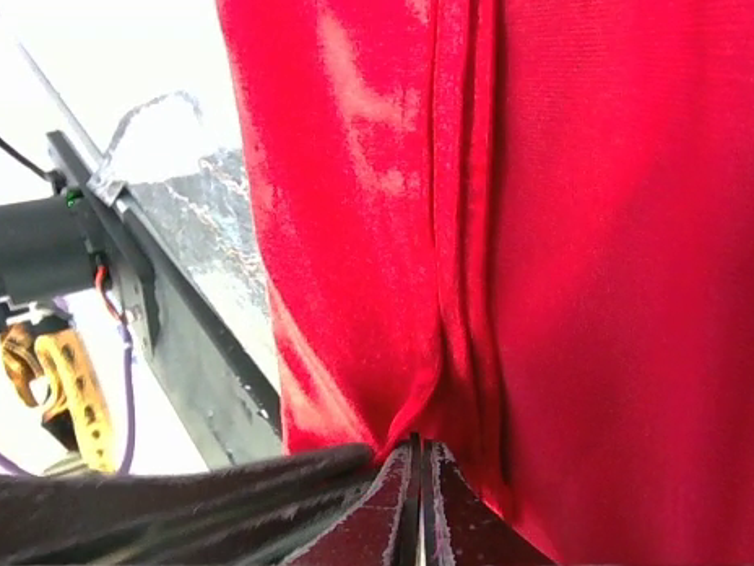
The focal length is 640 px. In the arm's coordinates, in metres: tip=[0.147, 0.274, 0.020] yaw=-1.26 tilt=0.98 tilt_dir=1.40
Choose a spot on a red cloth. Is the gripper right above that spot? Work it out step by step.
Red cloth: pixel (605, 233)
Going straight down, the gripper lands at: (422, 454)
Gap right in the image: about 0.040 m
Gap up in the image: about 0.061 m
Image right, in the arm's axes = (cos(yaw), sin(yaw)) = (cos(-1.26), sin(-1.26)) = (0.306, -0.952)
Image up, in the arm's axes = (-sin(yaw), cos(yaw)) = (0.952, 0.306)
Move = gap right * image right + gap up * image up = 0.040 * (0.306, -0.952) + 0.061 * (0.952, 0.306) = (0.070, -0.019) m
Goal = tip + move = (0.147, 0.274) + (0.070, -0.019) = (0.217, 0.255) m
Length of the move = sqrt(0.070^2 + (-0.019)^2) = 0.073 m
Lined up (within 0.02 m)? 0.073 >= 0.02, so no
